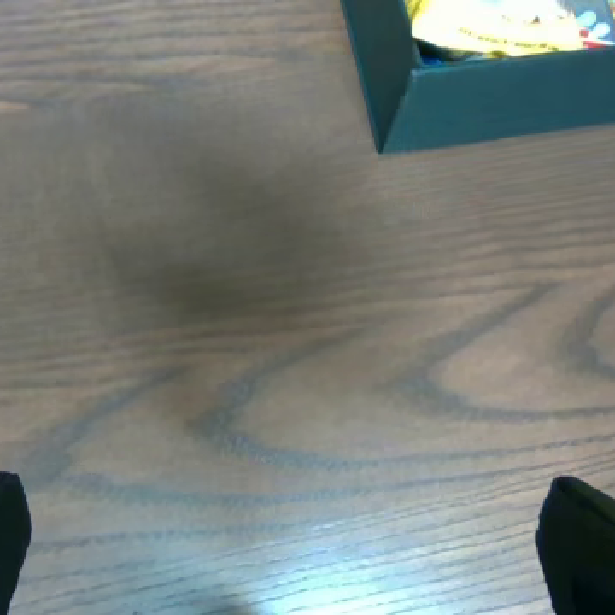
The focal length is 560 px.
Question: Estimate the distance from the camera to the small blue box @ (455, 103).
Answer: Approx. 29.9 cm.

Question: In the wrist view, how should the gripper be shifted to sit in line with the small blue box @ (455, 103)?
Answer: Right 9.5 cm, then up 4.0 cm.

